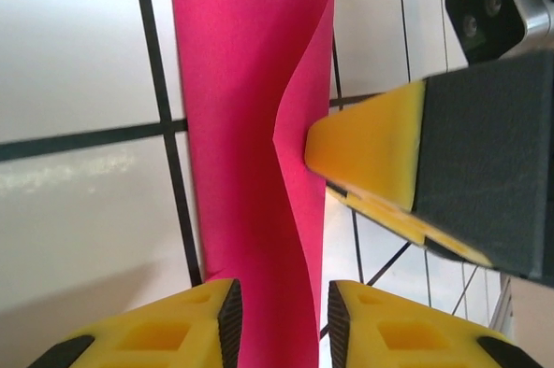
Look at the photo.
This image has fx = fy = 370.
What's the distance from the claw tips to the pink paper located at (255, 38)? Around 8.8cm
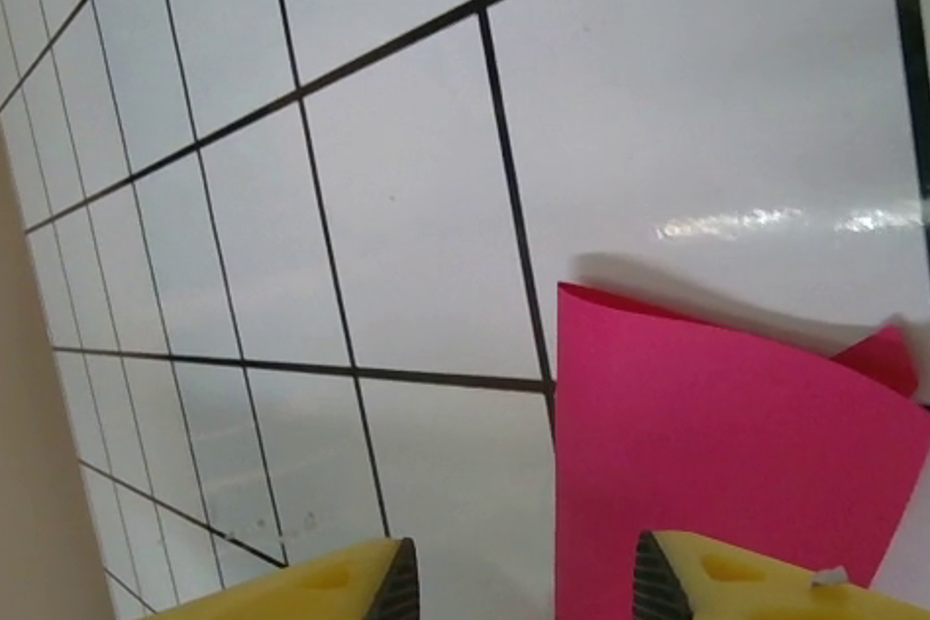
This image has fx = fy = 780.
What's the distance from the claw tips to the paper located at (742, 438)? Around 8.3cm
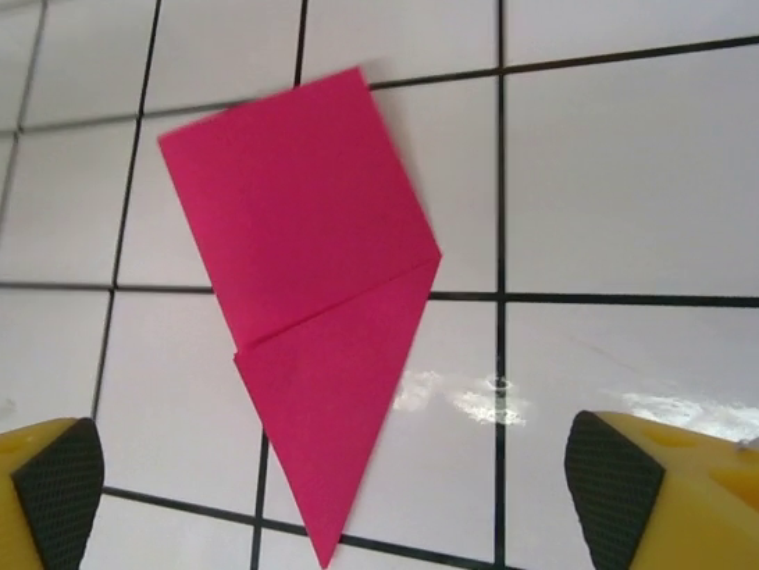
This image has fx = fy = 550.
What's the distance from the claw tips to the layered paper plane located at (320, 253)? Around 14.8cm
